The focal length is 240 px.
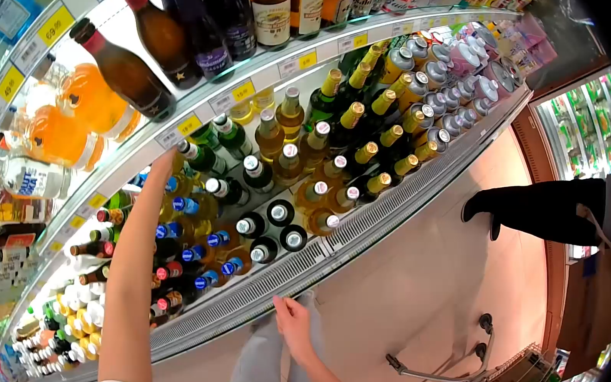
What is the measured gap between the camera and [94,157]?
29.5cm

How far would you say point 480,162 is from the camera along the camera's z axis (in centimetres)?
133.8

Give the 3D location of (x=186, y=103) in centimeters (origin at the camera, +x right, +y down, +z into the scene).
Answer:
(-18.9, -14.7, 33.0)

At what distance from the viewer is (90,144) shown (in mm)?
262

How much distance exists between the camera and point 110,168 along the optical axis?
312mm

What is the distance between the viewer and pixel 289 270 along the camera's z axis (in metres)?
0.741

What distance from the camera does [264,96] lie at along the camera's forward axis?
0.605m

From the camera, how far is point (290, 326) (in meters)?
0.342

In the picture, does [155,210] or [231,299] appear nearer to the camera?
[155,210]

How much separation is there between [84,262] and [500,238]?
7.304ft

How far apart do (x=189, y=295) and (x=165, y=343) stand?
35.6 cm

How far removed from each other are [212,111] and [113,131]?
17.2 centimetres

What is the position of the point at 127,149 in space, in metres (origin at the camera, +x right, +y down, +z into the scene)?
(-0.304, -0.078, 0.319)

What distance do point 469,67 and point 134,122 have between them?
0.987 metres

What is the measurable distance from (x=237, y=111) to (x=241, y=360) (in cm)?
77.6

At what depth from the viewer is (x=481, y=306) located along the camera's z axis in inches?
51.40

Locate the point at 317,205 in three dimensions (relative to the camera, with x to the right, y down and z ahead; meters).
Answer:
(0.030, 0.036, 0.596)

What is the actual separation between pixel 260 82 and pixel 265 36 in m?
0.084

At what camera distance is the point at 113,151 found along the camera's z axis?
0.311 meters
